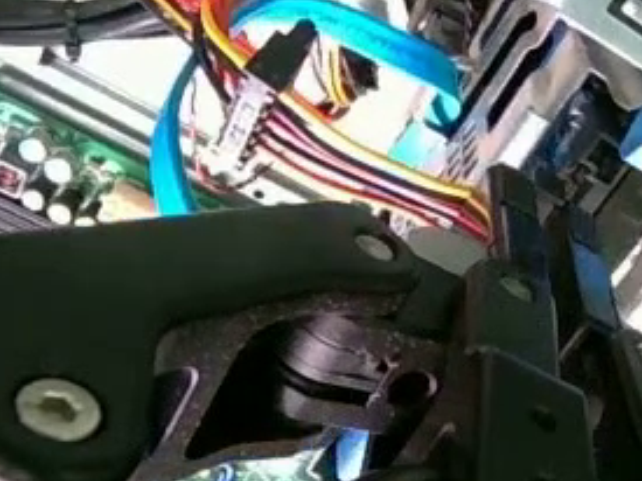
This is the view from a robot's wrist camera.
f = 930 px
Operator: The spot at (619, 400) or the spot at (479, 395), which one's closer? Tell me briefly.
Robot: The spot at (479, 395) is closer to the camera.
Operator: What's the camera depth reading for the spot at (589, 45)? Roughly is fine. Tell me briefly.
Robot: It's roughly 7 inches from the lens.
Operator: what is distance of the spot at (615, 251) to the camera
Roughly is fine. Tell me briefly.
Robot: 7 inches from the camera.
